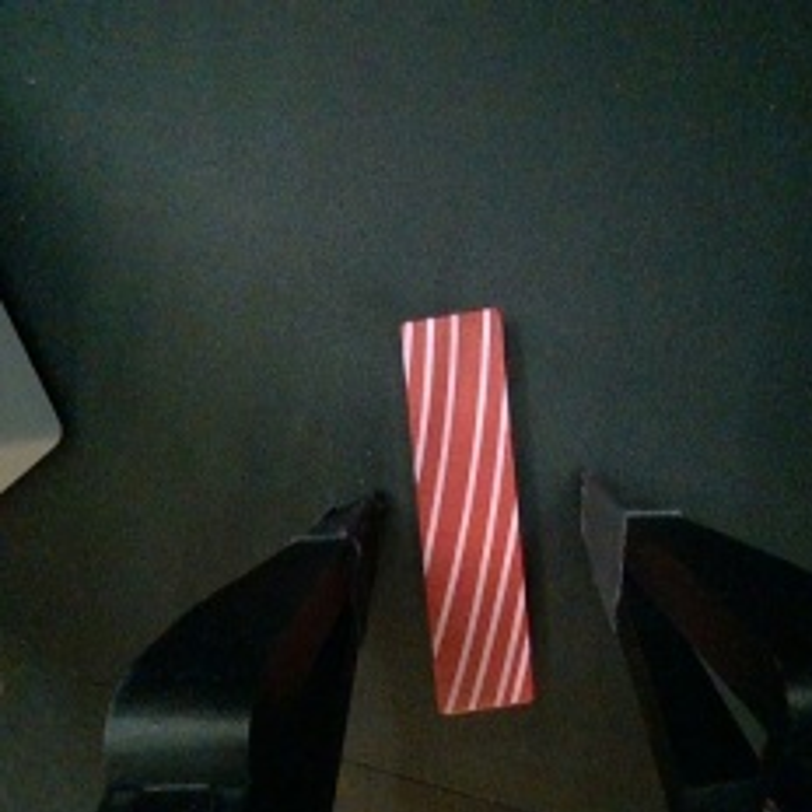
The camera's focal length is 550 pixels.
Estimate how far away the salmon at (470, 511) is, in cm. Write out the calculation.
Physical size ≈ 2.7 cm
Edge pixels: (416, 517), (517, 507)
Size in the image = √((517 − 416)² + (517 − 507)²) = 101 px
Distance = focal length × physical size / size in the image = 550 × 2.7 / 101 = 14.7 cm
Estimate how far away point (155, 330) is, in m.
0.163
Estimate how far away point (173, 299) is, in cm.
16.3
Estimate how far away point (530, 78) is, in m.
0.153
